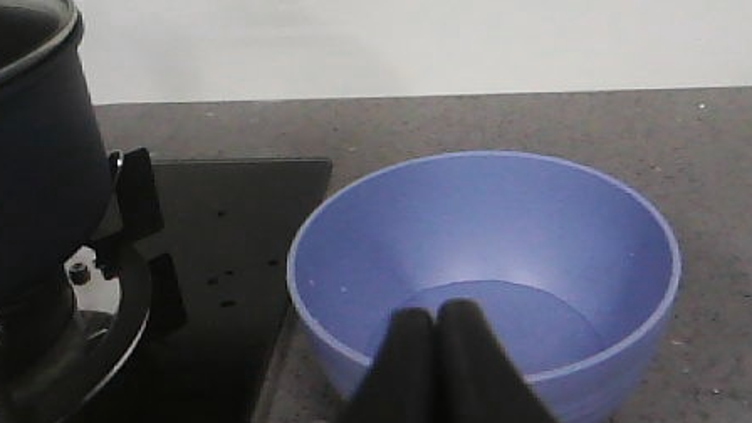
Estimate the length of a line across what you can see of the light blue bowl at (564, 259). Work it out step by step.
Actual size ≈ 14.4 cm
Edges: (291, 250), (669, 313)
Size in the image = sqrt((669 - 291)^2 + (313 - 250)^2) = 383 px
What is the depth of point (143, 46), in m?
0.597
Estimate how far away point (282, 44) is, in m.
0.598
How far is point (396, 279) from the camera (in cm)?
38.9
